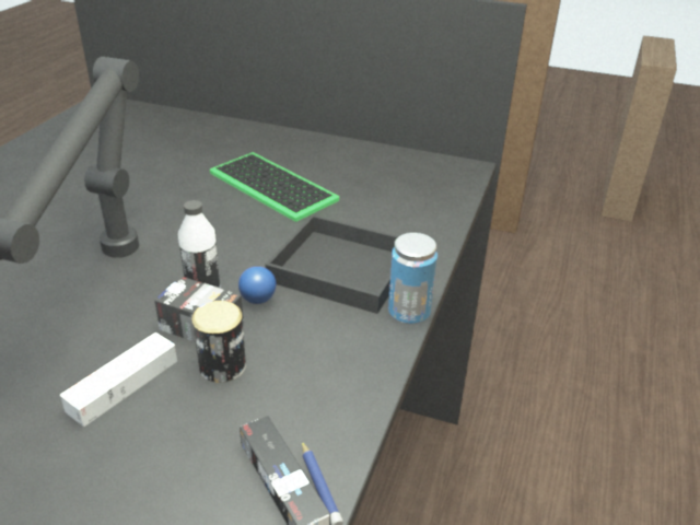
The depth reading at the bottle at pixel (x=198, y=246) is 1.18 m.
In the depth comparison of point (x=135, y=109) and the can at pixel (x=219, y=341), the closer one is the can at pixel (x=219, y=341).
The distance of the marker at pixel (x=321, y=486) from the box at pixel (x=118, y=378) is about 0.35 m.
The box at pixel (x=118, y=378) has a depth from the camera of 1.03 m.
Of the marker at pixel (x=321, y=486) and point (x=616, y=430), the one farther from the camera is point (x=616, y=430).
